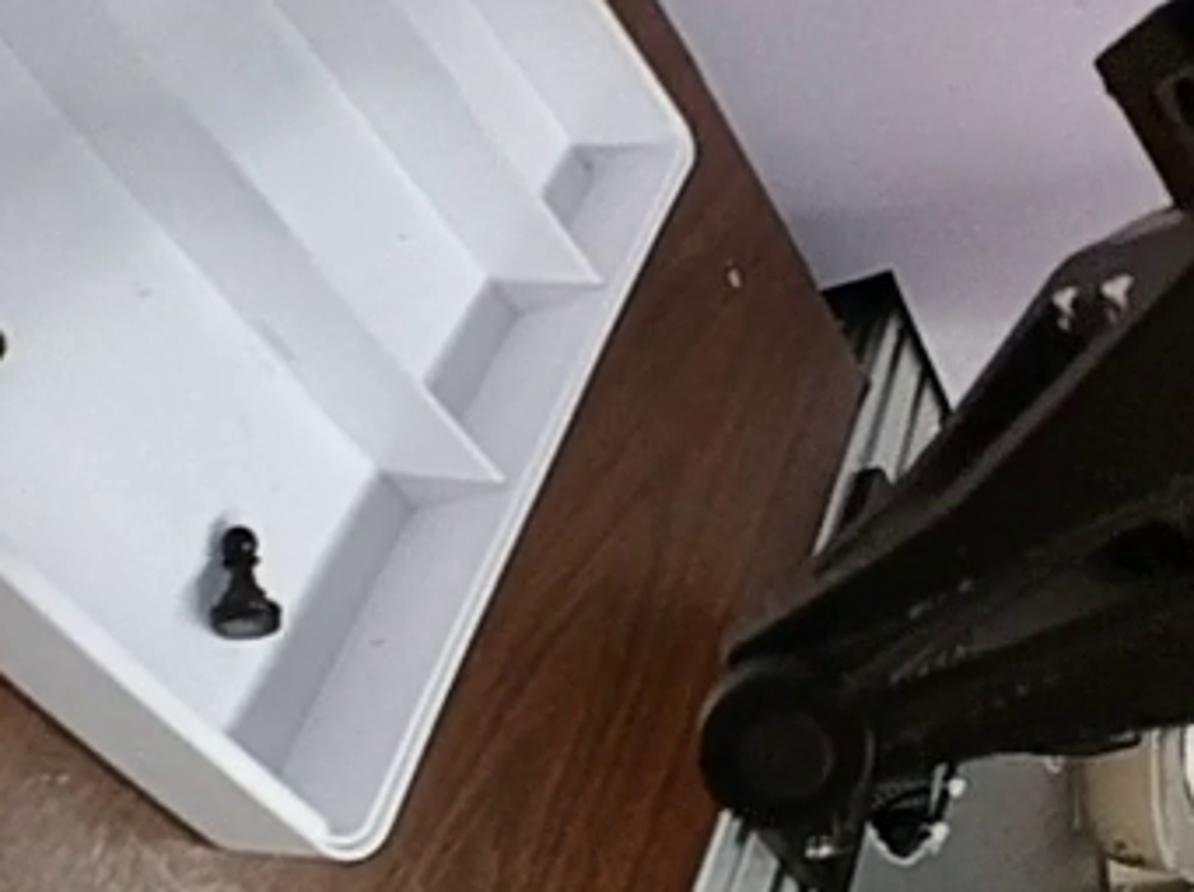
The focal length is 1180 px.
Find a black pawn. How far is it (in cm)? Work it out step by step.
Location: (246, 617)
Edges: (246, 529), (246, 638)
Size in pixels = 638 − 529 = 109 px
Real size ≈ 2.4 cm
Depth = focal length × real size ÷ size in pixels = 1180 × 2.4 ÷ 109 = 26.0 cm
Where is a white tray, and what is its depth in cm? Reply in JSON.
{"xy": [232, 169], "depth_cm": 23.7}
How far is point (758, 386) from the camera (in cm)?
47.8
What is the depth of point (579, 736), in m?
0.342
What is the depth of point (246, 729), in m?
0.245
